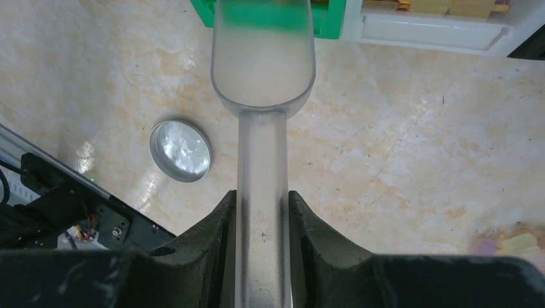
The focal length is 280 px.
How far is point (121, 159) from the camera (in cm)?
39.1
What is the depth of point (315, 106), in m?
0.286
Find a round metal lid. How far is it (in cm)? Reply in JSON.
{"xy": [180, 150], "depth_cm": 35.4}
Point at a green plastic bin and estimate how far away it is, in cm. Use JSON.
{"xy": [328, 13], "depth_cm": 20.1}
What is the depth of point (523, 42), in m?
0.184
